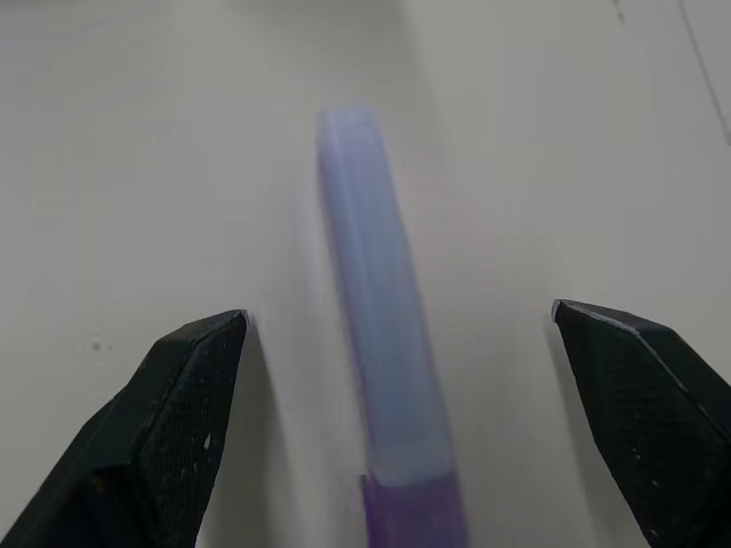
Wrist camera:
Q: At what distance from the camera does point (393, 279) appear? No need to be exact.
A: 4 inches
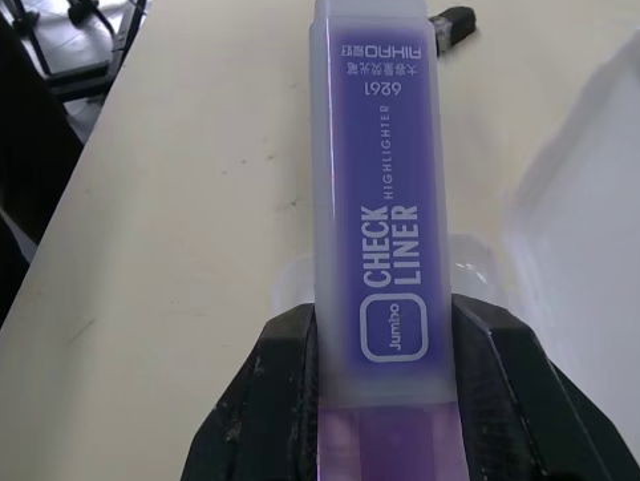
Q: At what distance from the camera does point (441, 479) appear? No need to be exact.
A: 3 inches
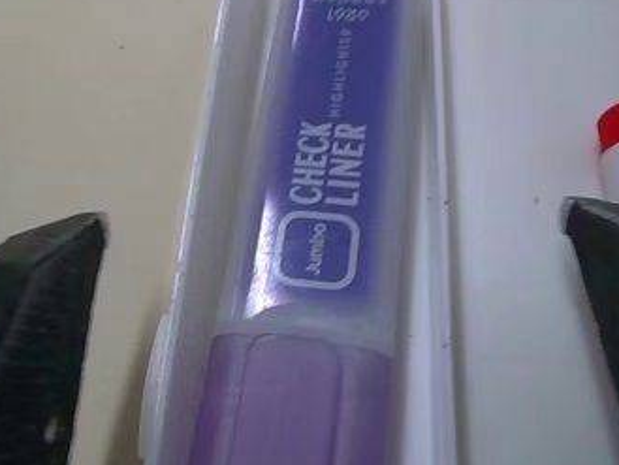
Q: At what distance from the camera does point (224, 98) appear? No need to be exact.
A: 5 inches
